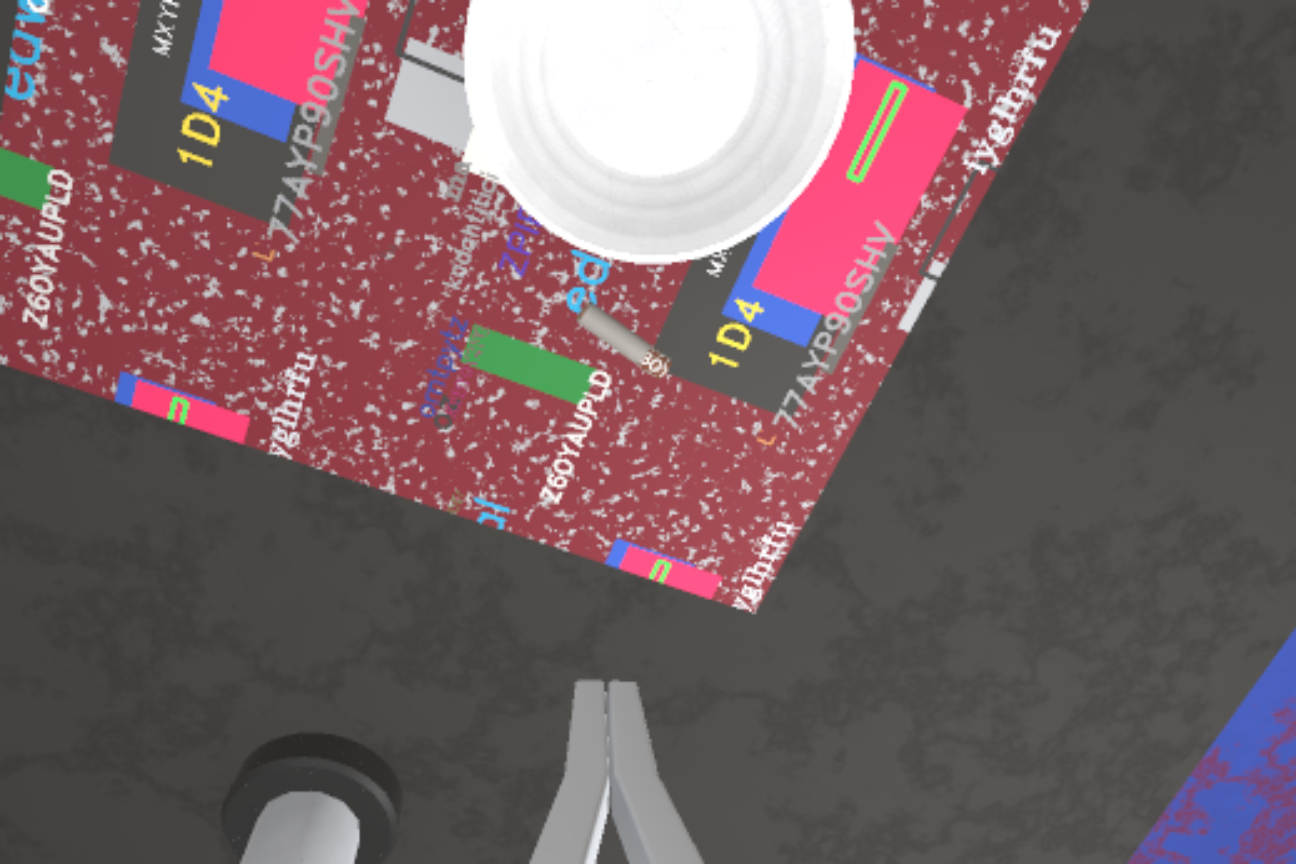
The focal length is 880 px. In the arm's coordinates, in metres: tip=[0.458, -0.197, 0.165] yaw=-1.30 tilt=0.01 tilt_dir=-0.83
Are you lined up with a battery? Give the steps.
Battery: at (623, 340)
Where the gripper would land: (577, 345)
Offset right in the picture ≈ 0.018 m
Offset up in the picture ≈ 0.006 m
Picture right, in the arm's axes = (cos(yaw), sin(yaw)) = (cos(-1.30), sin(-1.30)) = (0.267, -0.964)
Picture up, in the arm's axes = (-sin(yaw), cos(yaw)) = (0.964, 0.267)
Move = offset right × picture right + offset up × picture up = 0.018 × (0.267, -0.964) + 0.006 × (0.964, 0.267) = (0.011, -0.016) m
New position = tip + move = (0.458, -0.197) + (0.011, -0.016) = (0.469, -0.213) m
Distance to move = √(0.011² + (-0.016)²) = 0.019 m
Lined up (within 0.02 m)? 0.019 < 0.02, so yes
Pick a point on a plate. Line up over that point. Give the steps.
Plate: at (660, 51)
Where the gripper would land: (577, 345)
Offset right in the picture ≈ 0.028 m
Offset up in the picture ≈ 0.119 m
Picture right, in the arm's axes = (cos(yaw), sin(yaw)) = (cos(-1.30), sin(-1.30)) = (0.267, -0.964)
Picture up, in the arm's axes = (-sin(yaw), cos(yaw)) = (0.964, 0.267)
Move = offset right × picture right + offset up × picture up = 0.028 × (0.267, -0.964) + 0.119 × (0.964, 0.267) = (0.122, 0.005) m
New position = tip + move = (0.458, -0.197) + (0.122, 0.005) = (0.580, -0.192) m
Distance to move = √(0.122² + 0.005²) = 0.122 m
Lined up to begin with (within 0.02 m)? 0.122 ≥ 0.02, so no
